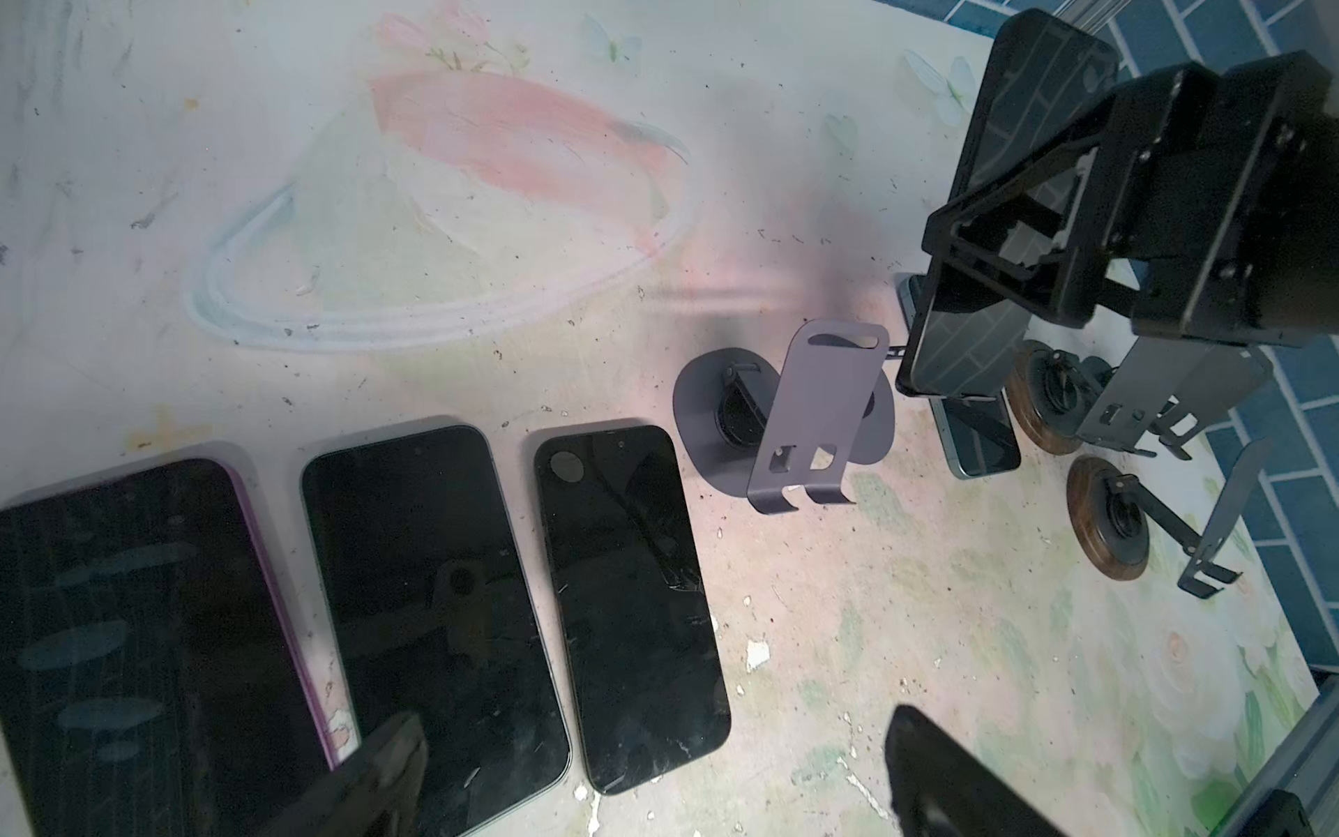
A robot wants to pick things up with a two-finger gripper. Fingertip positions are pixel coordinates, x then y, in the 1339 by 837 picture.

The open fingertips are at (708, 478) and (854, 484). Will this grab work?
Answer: Yes

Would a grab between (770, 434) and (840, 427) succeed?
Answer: No

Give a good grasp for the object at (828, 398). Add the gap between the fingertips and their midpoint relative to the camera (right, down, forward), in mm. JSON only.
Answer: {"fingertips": [[732, 434], [869, 426]], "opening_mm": 83, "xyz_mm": [74, -12, 226]}

